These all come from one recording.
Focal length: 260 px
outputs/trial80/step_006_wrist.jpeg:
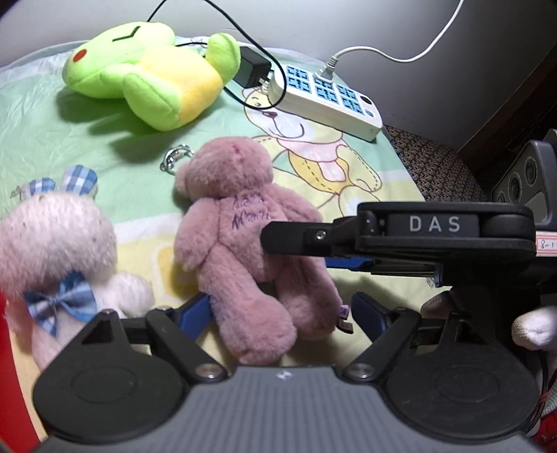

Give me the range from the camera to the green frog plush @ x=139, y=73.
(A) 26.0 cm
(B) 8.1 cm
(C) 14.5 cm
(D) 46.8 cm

(C)

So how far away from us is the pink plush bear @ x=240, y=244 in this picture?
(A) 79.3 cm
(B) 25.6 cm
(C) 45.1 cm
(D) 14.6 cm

(D)

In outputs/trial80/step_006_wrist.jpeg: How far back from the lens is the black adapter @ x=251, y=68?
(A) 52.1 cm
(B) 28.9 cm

(B)

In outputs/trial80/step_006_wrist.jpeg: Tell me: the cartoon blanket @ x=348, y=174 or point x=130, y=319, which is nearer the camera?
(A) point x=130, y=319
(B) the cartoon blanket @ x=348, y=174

(A)

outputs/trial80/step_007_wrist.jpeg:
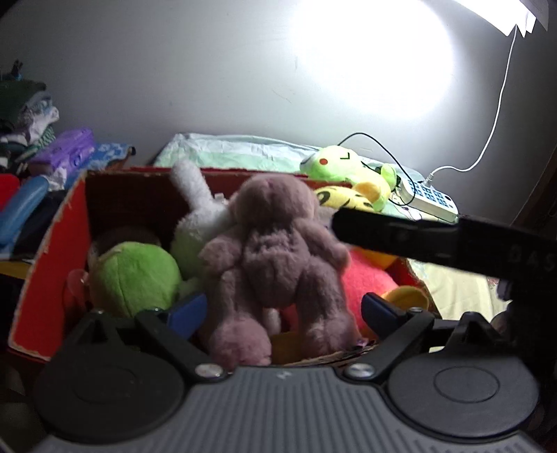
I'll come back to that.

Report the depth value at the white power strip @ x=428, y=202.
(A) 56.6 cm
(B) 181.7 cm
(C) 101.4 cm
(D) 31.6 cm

(A)

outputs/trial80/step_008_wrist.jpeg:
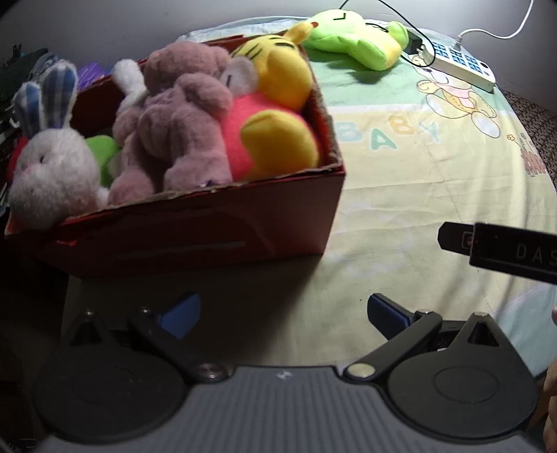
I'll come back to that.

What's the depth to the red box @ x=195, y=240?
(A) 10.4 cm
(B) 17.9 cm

(B)

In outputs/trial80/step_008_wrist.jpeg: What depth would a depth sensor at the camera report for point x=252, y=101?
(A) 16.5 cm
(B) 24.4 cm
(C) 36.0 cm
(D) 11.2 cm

(A)

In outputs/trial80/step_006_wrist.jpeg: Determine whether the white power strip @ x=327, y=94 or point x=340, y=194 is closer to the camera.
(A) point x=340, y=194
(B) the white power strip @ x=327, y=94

(A)

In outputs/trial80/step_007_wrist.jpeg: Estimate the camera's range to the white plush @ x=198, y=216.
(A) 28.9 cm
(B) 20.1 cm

(B)

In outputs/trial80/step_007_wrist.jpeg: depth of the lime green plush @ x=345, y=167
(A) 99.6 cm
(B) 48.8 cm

(B)

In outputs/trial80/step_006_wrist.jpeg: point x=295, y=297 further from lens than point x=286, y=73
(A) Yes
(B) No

(B)

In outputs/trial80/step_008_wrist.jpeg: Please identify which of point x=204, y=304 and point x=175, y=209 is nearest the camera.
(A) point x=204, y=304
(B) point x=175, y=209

(B)

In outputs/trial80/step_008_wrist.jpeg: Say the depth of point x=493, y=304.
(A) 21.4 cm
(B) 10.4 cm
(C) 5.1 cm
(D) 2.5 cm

(A)

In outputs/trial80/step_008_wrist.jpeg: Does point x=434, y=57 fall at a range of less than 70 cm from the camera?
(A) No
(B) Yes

(B)

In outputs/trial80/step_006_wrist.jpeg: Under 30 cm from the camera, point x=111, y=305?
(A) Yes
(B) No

(A)

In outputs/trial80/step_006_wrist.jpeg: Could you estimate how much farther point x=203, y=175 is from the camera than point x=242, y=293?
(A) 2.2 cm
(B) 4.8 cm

(A)

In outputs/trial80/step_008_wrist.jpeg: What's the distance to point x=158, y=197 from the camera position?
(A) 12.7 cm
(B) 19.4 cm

(A)

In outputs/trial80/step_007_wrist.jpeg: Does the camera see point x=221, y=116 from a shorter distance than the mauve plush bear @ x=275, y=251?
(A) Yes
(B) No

(B)

